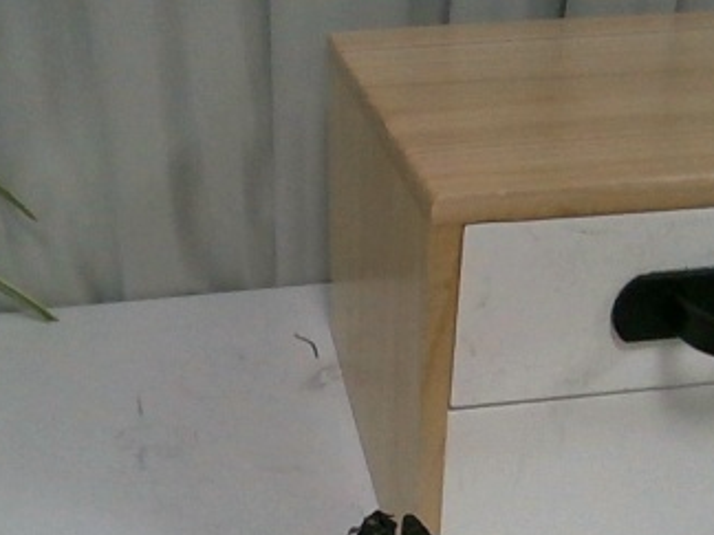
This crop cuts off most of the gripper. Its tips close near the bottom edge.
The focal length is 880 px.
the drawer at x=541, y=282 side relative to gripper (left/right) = right
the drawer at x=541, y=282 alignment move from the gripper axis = 8.5 cm right; 7.8 cm down
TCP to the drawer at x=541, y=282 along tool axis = 21.2 cm
